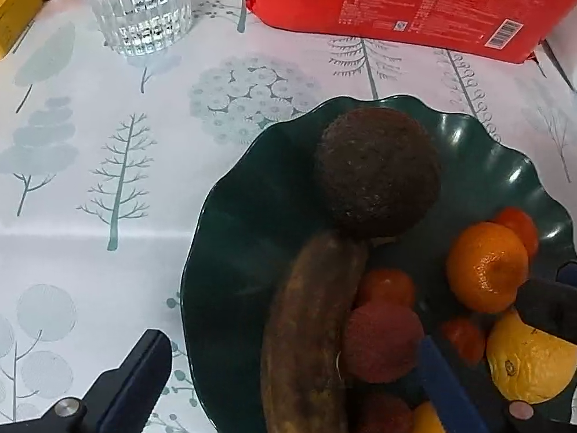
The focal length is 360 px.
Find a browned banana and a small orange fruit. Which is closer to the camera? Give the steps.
Browned banana: at (300, 380), depth ~ 12.9 cm
Small orange fruit: at (487, 262), depth ~ 15.4 cm
Depths: 12.9 < 15.4
Closer to the camera: browned banana
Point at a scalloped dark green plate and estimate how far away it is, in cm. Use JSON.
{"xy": [261, 212], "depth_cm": 18.1}
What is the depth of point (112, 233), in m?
0.186
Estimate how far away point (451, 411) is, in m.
0.082
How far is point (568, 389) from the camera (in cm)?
15.2
